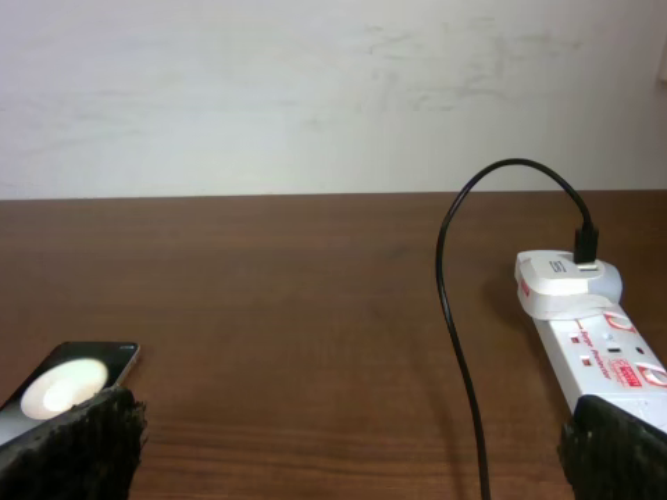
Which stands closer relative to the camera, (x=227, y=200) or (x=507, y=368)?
(x=507, y=368)

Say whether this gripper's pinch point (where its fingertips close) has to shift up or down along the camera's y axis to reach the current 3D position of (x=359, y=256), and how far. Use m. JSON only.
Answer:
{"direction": "up", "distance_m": 0.028}

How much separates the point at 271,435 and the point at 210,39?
462 mm

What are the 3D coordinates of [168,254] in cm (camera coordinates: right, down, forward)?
(-18.2, 0.5, 51.2)

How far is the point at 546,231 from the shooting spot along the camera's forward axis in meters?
0.502

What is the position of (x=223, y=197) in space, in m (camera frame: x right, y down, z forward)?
(-0.154, -0.073, 0.641)

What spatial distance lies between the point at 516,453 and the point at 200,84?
529mm

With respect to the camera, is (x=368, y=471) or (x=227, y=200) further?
(x=227, y=200)

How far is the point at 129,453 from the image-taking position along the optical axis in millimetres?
94

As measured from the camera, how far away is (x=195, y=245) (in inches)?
20.77

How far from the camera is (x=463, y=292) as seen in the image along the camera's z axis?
41.3cm

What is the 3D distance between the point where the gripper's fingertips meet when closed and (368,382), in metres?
0.241

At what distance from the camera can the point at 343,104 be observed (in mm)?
568

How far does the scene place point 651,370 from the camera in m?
0.281

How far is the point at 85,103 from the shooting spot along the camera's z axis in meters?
0.599

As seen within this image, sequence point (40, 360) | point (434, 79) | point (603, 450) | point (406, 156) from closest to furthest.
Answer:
point (603, 450)
point (40, 360)
point (434, 79)
point (406, 156)

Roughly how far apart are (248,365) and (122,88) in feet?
1.402

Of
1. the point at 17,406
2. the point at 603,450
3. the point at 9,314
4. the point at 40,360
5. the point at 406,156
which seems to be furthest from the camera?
the point at 406,156

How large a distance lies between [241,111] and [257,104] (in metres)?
0.024

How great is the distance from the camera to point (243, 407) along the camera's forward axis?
1.036 ft

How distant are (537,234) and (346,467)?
0.351 m

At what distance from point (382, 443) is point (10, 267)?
460 mm

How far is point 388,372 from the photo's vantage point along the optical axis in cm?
33.4

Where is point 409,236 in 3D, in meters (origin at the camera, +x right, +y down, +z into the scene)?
(0.087, -0.015, 0.510)

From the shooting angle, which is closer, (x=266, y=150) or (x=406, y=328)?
(x=406, y=328)

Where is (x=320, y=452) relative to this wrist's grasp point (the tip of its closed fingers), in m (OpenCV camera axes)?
(-0.013, 0.091, 0.185)

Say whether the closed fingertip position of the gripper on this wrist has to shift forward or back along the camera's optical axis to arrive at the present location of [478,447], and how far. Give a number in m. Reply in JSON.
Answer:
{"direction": "forward", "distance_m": 0.168}
